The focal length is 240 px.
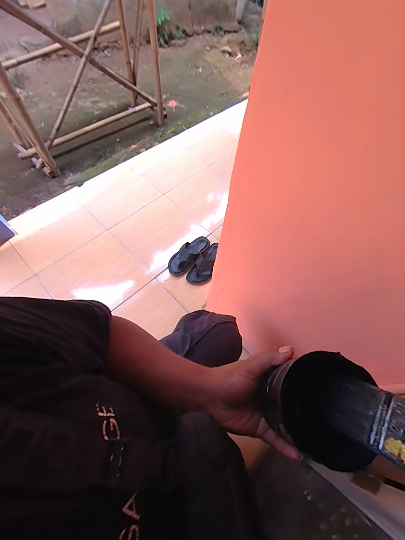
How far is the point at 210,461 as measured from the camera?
0.687 feet

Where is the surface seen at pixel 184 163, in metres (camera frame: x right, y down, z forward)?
(-0.119, -0.694, 1.552)

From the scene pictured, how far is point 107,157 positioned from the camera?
7.294 ft

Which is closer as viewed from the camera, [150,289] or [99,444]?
[99,444]

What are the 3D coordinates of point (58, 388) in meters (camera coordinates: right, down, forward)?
(-0.115, 0.095, 0.191)

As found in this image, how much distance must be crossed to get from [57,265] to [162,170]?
0.850m

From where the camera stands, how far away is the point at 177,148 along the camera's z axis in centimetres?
155.6

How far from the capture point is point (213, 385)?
0.292 meters

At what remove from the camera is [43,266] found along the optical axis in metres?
1.143

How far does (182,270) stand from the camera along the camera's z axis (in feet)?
3.828

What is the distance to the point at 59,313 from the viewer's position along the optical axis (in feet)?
0.947

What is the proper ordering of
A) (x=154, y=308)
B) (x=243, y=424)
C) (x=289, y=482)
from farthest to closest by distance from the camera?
(x=154, y=308), (x=289, y=482), (x=243, y=424)

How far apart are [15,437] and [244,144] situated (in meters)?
0.421

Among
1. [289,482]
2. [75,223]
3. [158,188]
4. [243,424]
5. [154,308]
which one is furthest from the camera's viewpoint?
[158,188]

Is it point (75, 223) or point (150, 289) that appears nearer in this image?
point (150, 289)

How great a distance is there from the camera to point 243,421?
28.9cm

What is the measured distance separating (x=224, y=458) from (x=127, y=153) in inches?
93.72

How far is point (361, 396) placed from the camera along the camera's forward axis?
0.634ft

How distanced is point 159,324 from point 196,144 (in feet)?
3.900

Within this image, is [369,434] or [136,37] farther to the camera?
[136,37]

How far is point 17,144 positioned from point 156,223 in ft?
6.161

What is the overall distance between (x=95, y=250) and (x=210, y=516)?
1204 mm

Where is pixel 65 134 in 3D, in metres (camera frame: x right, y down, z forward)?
(-1.267, -1.256, 2.197)
